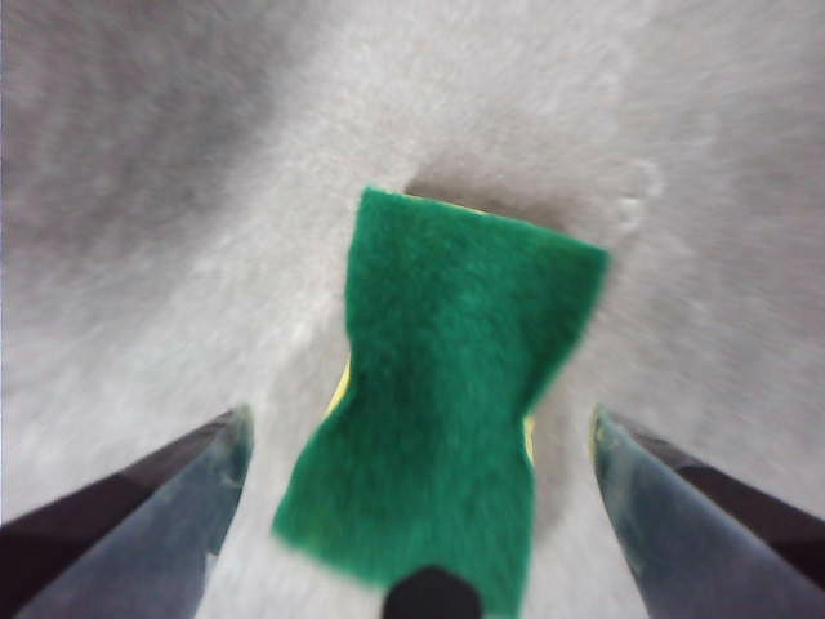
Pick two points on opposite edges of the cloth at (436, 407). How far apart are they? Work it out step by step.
Actual size ≈ 9.8 cm
Edges: (391, 586), (486, 213)
Size in pixels = √((486 − 391)² + (586 − 213)²) = 385 px
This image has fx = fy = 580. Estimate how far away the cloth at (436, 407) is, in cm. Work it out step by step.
Distance = focal length × actual size ÷ size in pixels = 580 × 9.8 ÷ 385 = 14.8 cm
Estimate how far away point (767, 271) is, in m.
0.177
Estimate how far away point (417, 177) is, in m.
0.185
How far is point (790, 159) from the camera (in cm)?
17.8
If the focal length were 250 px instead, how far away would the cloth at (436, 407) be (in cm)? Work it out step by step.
Distance = focal length × actual size ÷ size in pixels = 250 × 9.8 ÷ 385 = 6.4 cm
